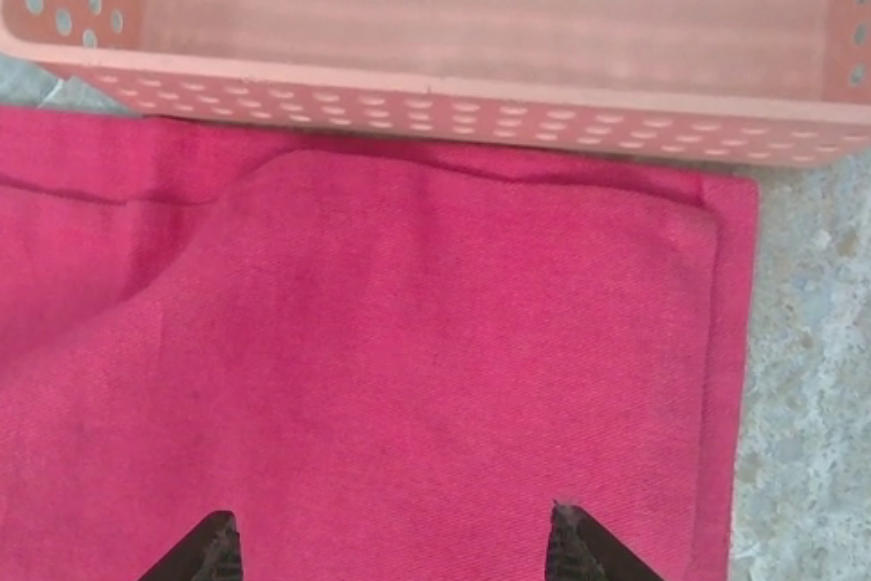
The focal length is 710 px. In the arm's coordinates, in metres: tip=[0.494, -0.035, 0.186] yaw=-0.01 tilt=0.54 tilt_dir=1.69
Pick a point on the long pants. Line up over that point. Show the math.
Long pants: at (339, 432)
Going straight down, the gripper lands at: (425, 421)
Gap right in the image ~ -0.033 m
Gap up in the image ~ -0.003 m
Image right, in the arm's axes = (cos(yaw), sin(yaw)) = (cos(-0.01), sin(-0.01)) = (1.000, -0.010)
Image up, in the arm's axes = (-sin(yaw), cos(yaw)) = (0.010, 1.000)
Move = gap right * image right + gap up * image up = -0.033 * (1.000, -0.010) + (-0.003) * (0.010, 1.000) = (-0.033, -0.003) m
Goal = tip + move = (0.494, -0.035) + (-0.033, -0.003) = (0.461, -0.038) m
Distance to move = sqrt((-0.033)**2 + (-0.003)**2) = 0.033 m
Lined up before moving (within 0.02 m)? 0.033 >= 0.02, so no
